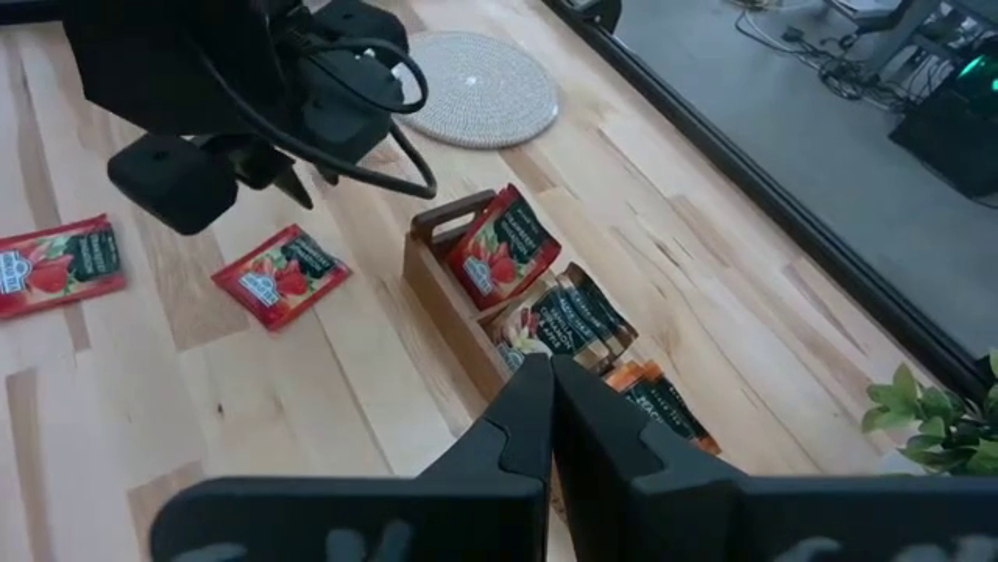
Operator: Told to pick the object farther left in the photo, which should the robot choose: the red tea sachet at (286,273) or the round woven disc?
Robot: The red tea sachet
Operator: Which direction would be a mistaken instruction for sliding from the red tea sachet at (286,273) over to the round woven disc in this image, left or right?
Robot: Left
